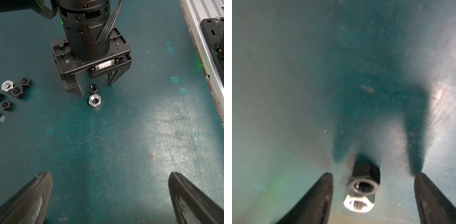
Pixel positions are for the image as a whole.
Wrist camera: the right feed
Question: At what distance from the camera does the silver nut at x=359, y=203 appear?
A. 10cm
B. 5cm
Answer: A.

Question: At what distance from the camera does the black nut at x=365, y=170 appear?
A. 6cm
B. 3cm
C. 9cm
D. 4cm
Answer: C.

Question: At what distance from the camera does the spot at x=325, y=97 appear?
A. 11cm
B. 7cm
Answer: B.

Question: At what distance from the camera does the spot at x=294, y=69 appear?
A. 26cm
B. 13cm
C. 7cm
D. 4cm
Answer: C.

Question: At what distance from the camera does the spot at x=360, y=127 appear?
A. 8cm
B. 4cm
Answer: A.

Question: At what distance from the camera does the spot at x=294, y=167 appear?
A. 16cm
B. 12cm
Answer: B.

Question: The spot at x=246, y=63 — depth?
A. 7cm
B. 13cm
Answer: A.

